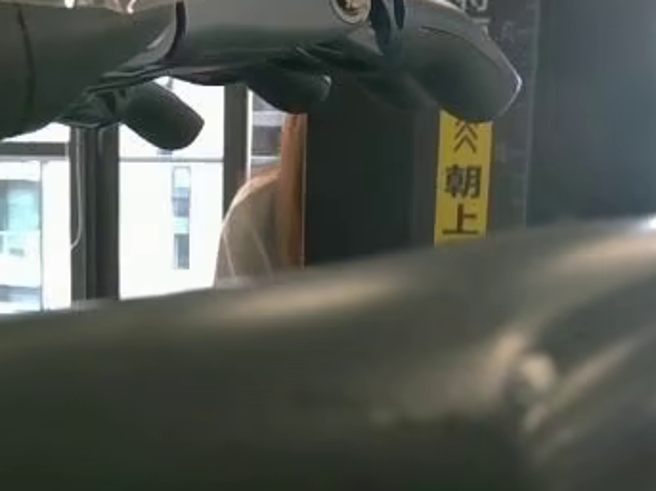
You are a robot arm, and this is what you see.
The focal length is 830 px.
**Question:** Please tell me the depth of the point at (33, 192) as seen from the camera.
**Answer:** 2.522 m

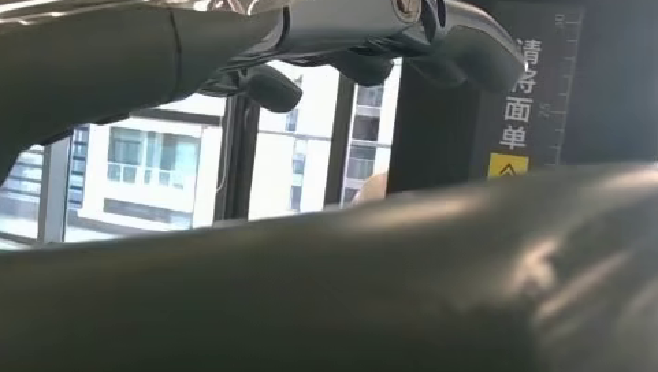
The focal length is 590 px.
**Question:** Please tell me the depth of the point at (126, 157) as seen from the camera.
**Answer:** 2.711 m

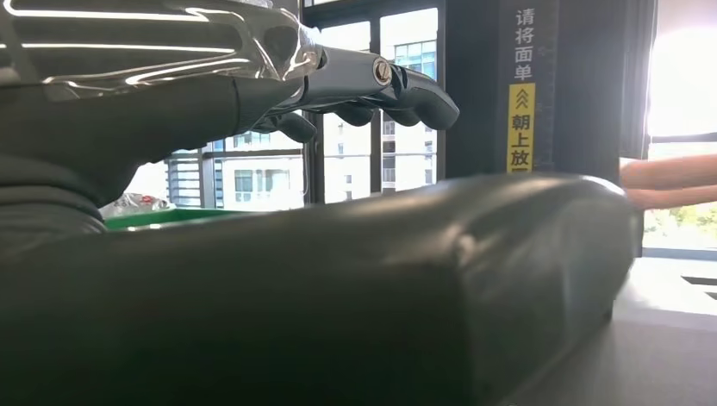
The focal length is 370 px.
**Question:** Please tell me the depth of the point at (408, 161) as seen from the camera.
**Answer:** 2.404 m

